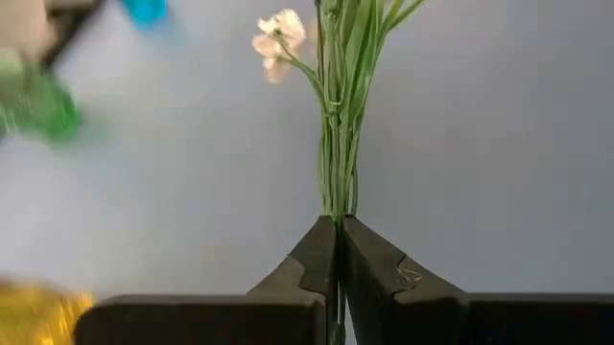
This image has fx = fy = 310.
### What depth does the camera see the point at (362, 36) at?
0.125 m

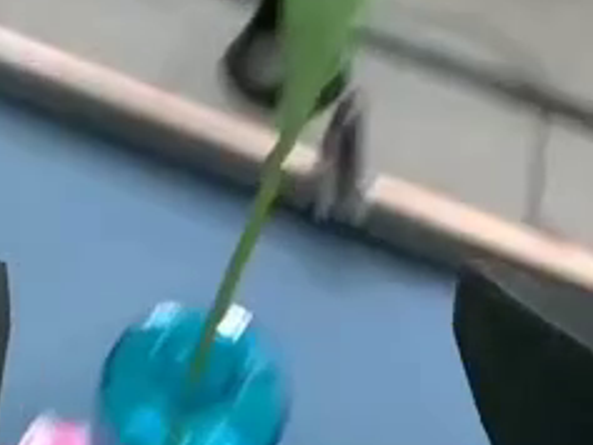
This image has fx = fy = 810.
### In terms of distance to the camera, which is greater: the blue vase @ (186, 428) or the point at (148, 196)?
The point at (148, 196)

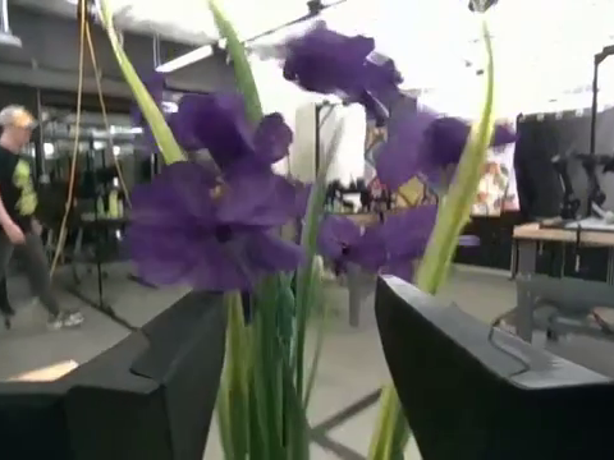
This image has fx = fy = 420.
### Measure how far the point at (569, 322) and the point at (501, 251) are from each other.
1.848 m

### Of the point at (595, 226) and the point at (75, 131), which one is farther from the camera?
The point at (75, 131)

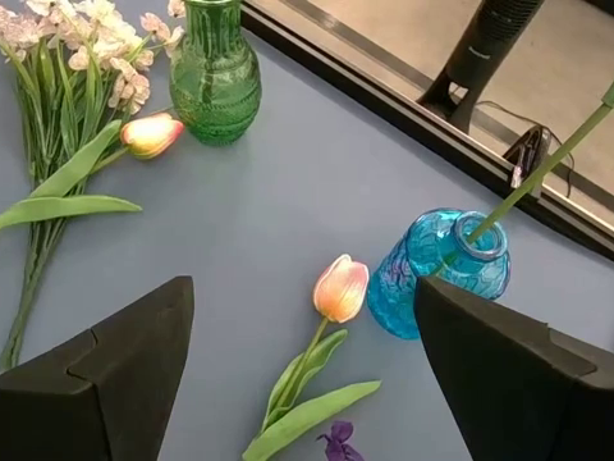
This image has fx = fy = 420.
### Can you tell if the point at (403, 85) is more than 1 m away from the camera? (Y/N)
Y

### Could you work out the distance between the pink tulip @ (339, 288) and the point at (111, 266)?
0.165 m

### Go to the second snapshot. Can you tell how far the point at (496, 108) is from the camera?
1.714 m

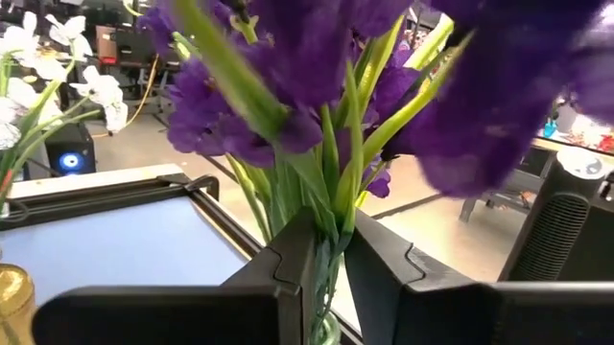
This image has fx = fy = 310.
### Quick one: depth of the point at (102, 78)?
0.242 m

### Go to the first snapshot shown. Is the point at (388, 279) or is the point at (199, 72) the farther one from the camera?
The point at (199, 72)

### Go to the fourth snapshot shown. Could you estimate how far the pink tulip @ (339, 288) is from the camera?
0.285 m

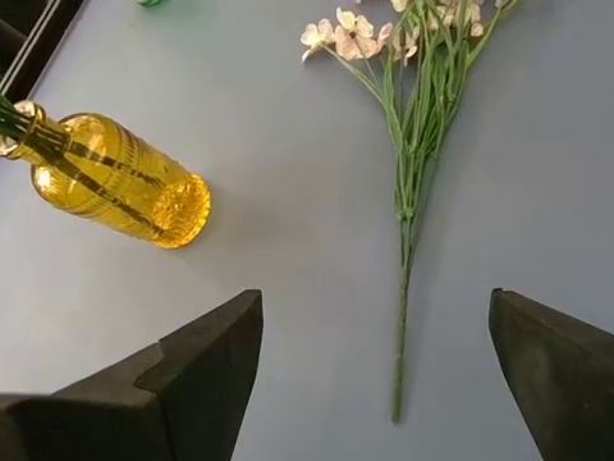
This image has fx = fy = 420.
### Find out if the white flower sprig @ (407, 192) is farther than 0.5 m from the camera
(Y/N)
N

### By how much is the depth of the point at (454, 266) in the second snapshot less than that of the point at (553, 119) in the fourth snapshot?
1.292 m

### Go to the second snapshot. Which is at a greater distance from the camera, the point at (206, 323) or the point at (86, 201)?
The point at (86, 201)

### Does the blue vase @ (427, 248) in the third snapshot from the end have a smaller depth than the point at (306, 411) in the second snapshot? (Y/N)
Y

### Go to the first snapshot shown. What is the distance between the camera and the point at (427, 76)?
0.257 m

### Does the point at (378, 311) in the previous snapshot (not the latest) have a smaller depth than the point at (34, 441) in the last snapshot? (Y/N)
N

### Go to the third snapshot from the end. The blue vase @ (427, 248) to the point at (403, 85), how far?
1.548 m

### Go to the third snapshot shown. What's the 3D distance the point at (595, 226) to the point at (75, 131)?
4.182 m

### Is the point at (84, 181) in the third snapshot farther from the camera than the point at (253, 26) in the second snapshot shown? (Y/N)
Y

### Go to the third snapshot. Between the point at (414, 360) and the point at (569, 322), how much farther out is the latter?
2.491 m

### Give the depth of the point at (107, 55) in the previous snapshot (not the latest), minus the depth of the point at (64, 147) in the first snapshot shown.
3.068 m

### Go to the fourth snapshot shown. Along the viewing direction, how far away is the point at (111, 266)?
0.293 m

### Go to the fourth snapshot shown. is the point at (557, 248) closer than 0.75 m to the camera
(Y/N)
Y

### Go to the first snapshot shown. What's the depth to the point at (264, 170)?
0.256 m

